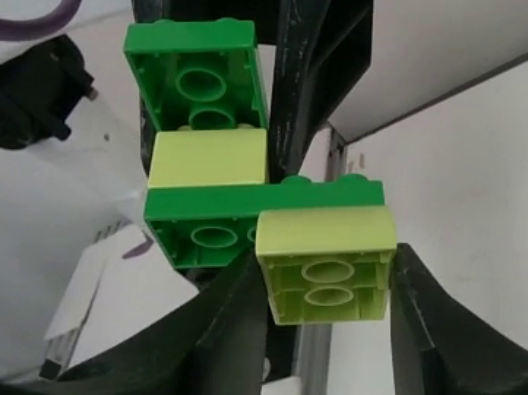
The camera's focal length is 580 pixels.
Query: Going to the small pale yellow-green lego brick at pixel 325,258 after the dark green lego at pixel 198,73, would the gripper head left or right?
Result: Right.
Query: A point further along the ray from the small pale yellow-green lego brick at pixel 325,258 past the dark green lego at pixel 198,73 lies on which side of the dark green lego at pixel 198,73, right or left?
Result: Left.
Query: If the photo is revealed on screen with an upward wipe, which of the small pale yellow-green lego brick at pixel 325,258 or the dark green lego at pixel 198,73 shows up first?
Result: The small pale yellow-green lego brick.
